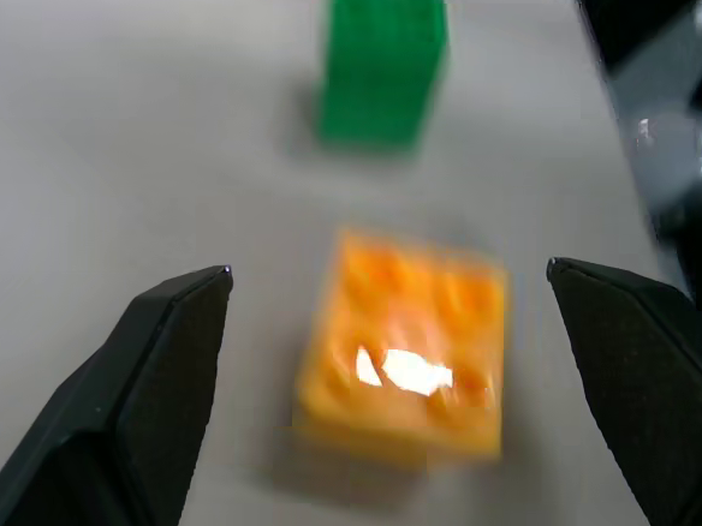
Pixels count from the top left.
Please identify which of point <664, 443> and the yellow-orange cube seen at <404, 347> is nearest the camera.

Point <664, 443>.

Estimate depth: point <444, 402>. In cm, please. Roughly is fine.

8 cm.

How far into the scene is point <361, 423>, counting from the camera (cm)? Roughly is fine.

8 cm.

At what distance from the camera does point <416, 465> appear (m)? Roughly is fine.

0.10 m.

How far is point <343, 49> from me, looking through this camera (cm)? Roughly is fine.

12 cm.

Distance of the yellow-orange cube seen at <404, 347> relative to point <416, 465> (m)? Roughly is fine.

0.03 m.

